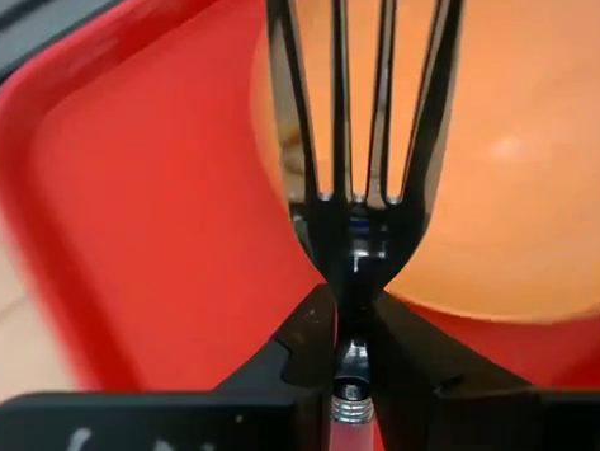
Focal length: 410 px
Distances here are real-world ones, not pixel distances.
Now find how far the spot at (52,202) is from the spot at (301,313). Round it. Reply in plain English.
The spot at (52,202) lies at a distance from the spot at (301,313) of about 10 inches.
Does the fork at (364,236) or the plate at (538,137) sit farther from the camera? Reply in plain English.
Depth comparison of the fork at (364,236) and the plate at (538,137): the farther is the plate.
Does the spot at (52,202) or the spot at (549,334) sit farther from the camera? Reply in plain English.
From the camera's viewpoint, the farther of the spot at (52,202) and the spot at (549,334) is the spot at (52,202).
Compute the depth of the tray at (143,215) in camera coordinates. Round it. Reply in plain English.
Measured from the camera, the tray at (143,215) is 10 inches away.
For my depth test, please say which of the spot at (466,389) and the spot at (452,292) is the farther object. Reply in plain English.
Comparing the spot at (466,389) with the spot at (452,292), the object at greater depth is the spot at (452,292).
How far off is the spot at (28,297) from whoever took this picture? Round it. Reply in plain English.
The depth of the spot at (28,297) is 10 inches.
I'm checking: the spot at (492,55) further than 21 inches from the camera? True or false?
false
